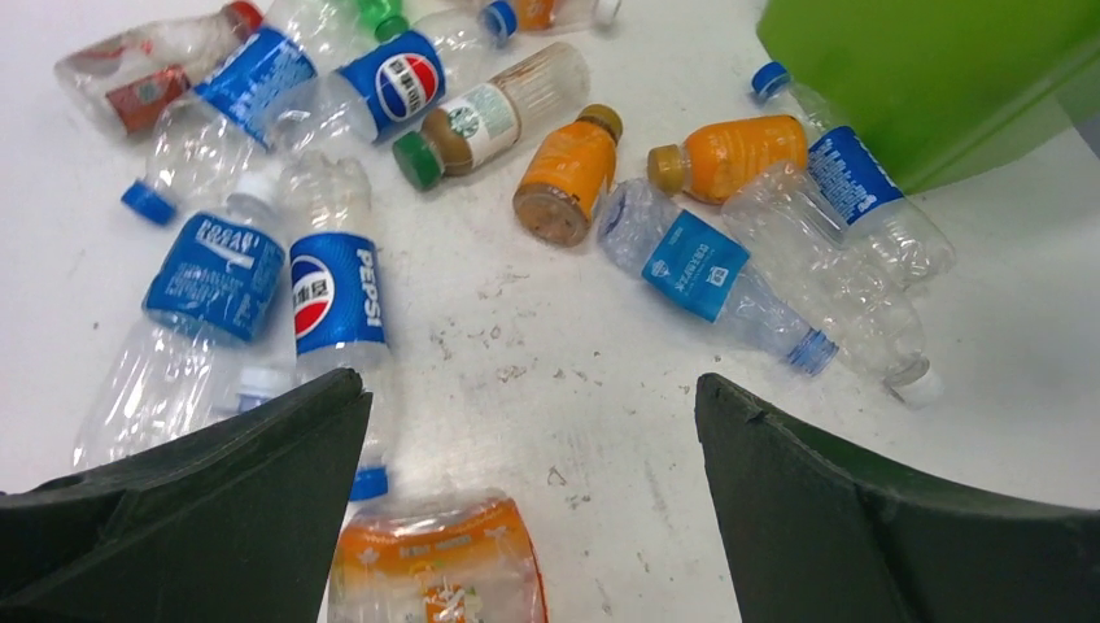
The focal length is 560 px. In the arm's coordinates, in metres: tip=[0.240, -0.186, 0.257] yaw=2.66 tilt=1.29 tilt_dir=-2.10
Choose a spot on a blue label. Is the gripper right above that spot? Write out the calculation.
Blue label: at (697, 260)
Going straight down, the gripper lands at: (484, 485)
Offset right in the image ~ 0.149 m
Offset up in the image ~ 0.164 m
Image right, in the arm's axes = (cos(yaw), sin(yaw)) = (cos(2.66), sin(2.66)) = (-0.886, 0.463)
Image up, in the arm's axes = (-sin(yaw), cos(yaw)) = (-0.463, -0.886)
Move = offset right * image right + offset up * image up = 0.149 * (-0.886, 0.463) + 0.164 * (-0.463, -0.886) = (-0.208, -0.076) m
Target = tip + move = (0.240, -0.186) + (-0.208, -0.076) = (0.032, -0.262) m
Length of the move = sqrt((-0.208)**2 + (-0.076)**2) = 0.221 m
Lined up (within 0.02 m)? 0.221 >= 0.02, so no
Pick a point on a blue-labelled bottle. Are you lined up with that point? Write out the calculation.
Blue-labelled bottle: at (173, 375)
Going straight down, the gripper lands at: (484, 485)
Offset right in the image ~ -0.187 m
Offset up in the image ~ 0.051 m
Image right, in the arm's axes = (cos(yaw), sin(yaw)) = (cos(2.66), sin(2.66)) = (-0.886, 0.463)
Image up, in the arm's axes = (-sin(yaw), cos(yaw)) = (-0.463, -0.886)
Move = offset right * image right + offset up * image up = -0.187 * (-0.886, 0.463) + 0.051 * (-0.463, -0.886) = (0.142, -0.132) m
Target = tip + move = (0.240, -0.186) + (0.142, -0.132) = (0.382, -0.318) m
Length of the move = sqrt(0.142**2 + (-0.132)**2) = 0.194 m
Lined up (within 0.02 m)? 0.194 >= 0.02, so no
